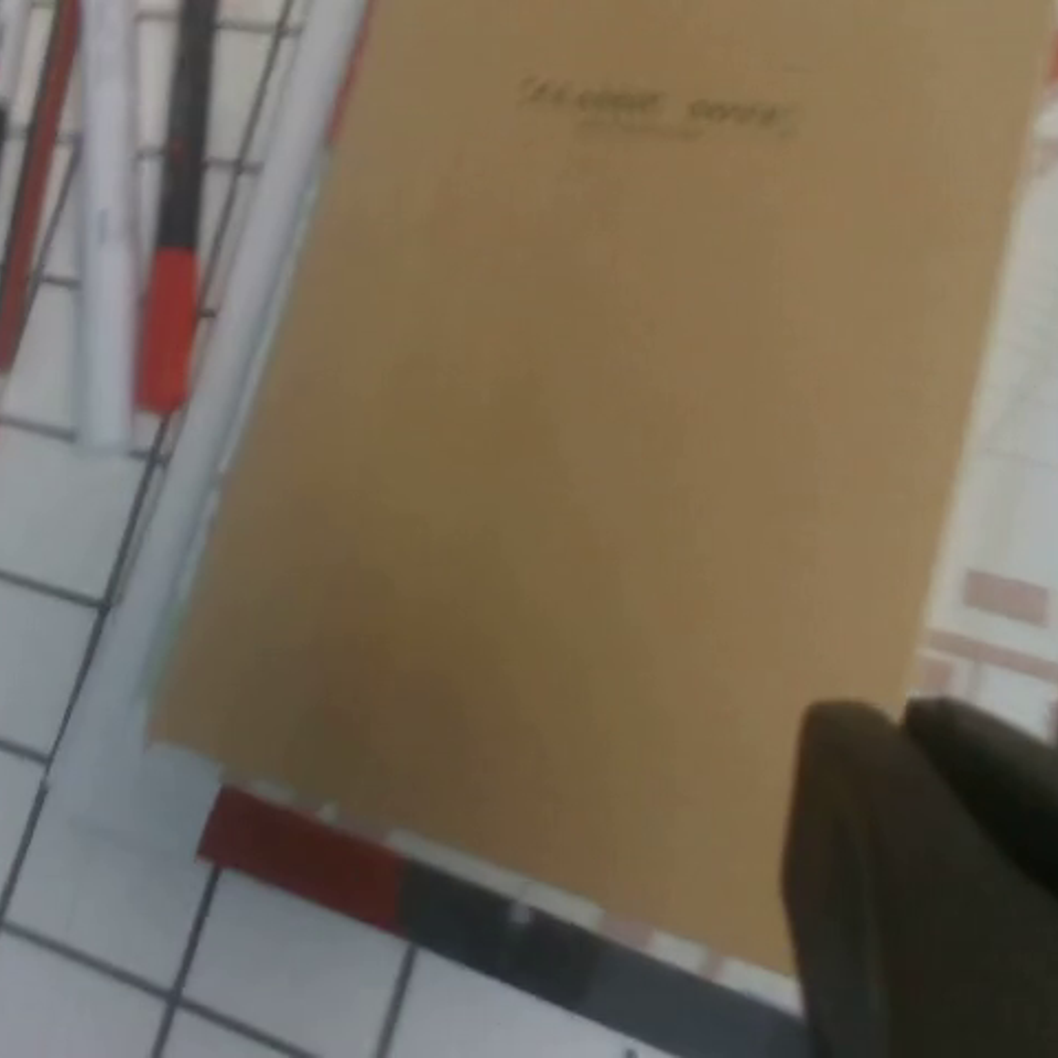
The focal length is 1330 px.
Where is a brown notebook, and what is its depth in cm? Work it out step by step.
Location: (638, 441)
Edge pixels: (295, 292), (949, 497)
Span in the image = √((949 − 295)² + (497 − 292)²) = 685 px
Actual span ≈ 14.6 cm
Distance from the camera = focal length × actual span ÷ span in the image = 1330 × 14.6 ÷ 685 = 28.3 cm
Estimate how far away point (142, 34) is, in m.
0.360
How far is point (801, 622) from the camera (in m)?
0.251
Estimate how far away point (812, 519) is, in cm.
25.5
